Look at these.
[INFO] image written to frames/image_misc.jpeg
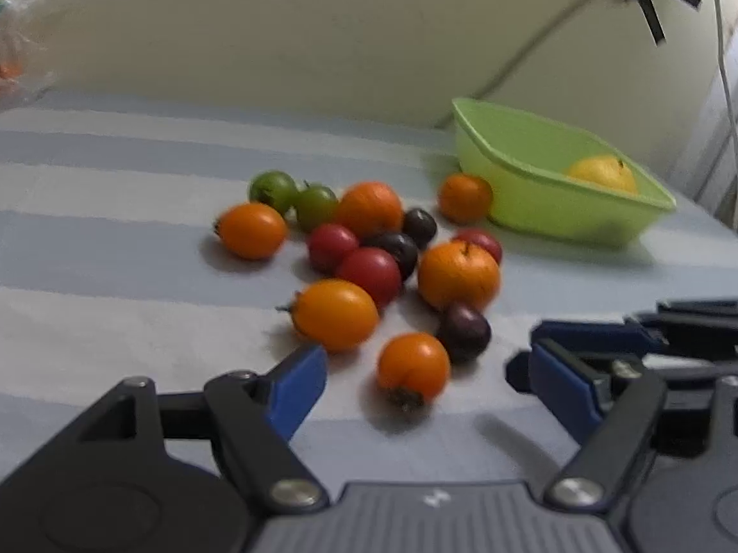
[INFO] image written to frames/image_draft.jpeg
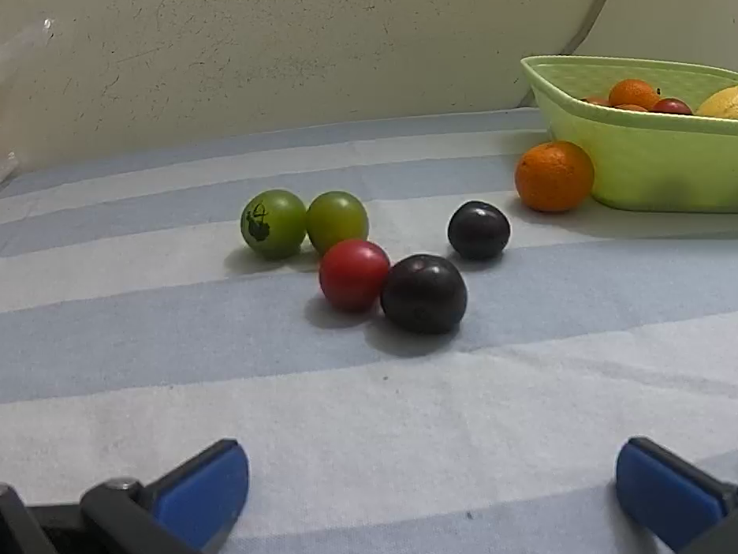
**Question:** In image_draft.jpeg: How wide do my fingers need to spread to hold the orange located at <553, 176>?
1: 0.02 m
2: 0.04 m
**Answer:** 2

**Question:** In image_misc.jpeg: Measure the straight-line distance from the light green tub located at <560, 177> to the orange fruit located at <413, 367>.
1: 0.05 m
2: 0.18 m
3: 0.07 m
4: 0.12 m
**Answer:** 2

